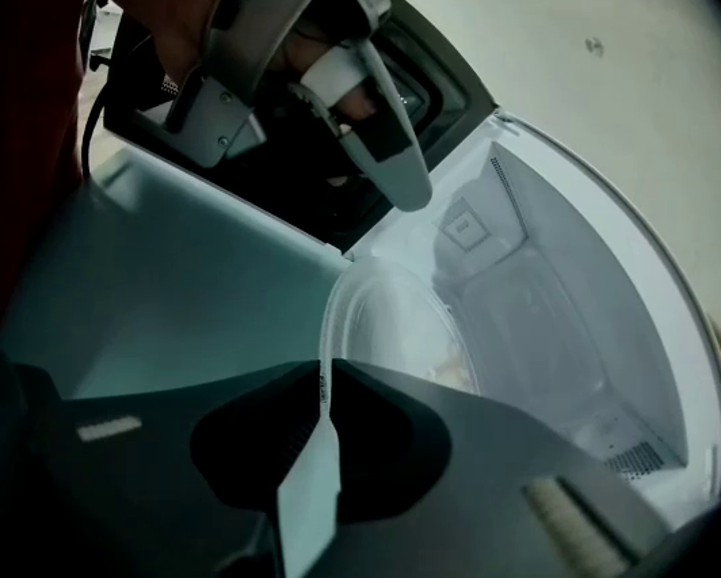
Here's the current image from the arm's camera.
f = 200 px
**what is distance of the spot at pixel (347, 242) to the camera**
About 0.251 m

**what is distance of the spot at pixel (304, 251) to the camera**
About 0.227 m

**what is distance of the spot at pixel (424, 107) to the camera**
About 0.139 m

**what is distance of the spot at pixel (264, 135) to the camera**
About 0.081 m

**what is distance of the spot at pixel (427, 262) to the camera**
About 0.325 m

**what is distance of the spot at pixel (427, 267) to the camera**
About 0.333 m

